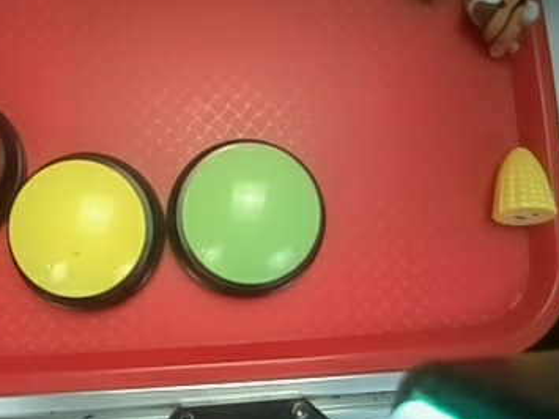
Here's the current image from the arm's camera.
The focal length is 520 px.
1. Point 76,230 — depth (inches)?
around 10.0in
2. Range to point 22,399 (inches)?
around 10.3in
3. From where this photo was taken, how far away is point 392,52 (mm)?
around 334mm
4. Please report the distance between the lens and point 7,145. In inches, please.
around 10.6in
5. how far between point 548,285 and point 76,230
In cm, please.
around 27.0cm
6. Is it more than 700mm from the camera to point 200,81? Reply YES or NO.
NO
